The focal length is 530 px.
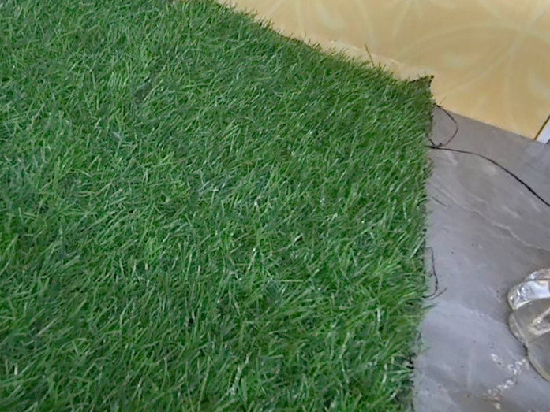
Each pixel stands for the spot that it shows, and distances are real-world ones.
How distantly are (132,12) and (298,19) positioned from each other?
0.149 m

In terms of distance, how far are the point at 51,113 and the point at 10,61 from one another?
2.43 inches

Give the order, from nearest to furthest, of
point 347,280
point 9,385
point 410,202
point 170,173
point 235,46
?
point 9,385 → point 347,280 → point 170,173 → point 410,202 → point 235,46

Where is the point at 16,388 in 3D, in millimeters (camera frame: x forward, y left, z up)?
(181, 97, -65)

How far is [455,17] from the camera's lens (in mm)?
478

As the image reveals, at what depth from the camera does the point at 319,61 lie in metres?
0.450

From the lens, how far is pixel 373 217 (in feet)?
1.033

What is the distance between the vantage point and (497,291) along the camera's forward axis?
0.330m

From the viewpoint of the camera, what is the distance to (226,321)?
0.772 feet

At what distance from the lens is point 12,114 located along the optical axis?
11.67 inches

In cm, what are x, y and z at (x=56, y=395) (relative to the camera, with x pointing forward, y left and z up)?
(18.5, 8.3, -6.7)

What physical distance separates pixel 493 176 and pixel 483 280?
0.380ft

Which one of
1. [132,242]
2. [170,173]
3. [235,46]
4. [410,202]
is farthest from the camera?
[235,46]

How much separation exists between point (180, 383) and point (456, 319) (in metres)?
0.162

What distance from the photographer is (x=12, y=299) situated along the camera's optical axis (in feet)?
0.682

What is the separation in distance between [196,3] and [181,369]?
0.343 metres

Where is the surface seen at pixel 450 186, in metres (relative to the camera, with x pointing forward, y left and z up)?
(0.398, -0.115, 0.012)

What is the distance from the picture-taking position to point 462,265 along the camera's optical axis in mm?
337

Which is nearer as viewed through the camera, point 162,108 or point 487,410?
point 487,410

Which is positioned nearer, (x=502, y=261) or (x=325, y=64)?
(x=502, y=261)

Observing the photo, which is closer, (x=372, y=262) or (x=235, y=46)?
(x=372, y=262)

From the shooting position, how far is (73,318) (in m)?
0.211

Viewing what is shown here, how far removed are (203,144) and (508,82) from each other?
29.8 centimetres
